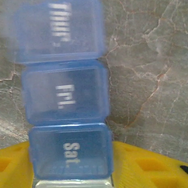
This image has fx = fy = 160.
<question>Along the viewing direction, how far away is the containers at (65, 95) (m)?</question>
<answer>0.075 metres</answer>
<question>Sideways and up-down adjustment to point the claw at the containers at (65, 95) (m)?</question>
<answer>0.004 metres left, 0.037 metres up</answer>
